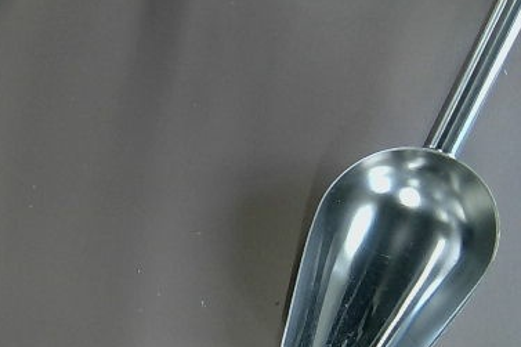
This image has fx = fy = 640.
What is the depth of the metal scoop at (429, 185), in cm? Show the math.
Physical span ≈ 7.4 cm
Edges: (379, 152), (498, 231)
Span in the image = √((498 - 379)² + (231 - 152)²) = 143 px
Distance = focal length × physical span / span in the image = 640 × 7.4 / 143 = 33.1 cm
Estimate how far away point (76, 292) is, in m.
0.40
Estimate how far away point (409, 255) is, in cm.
35.6
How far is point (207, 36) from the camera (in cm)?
38.5
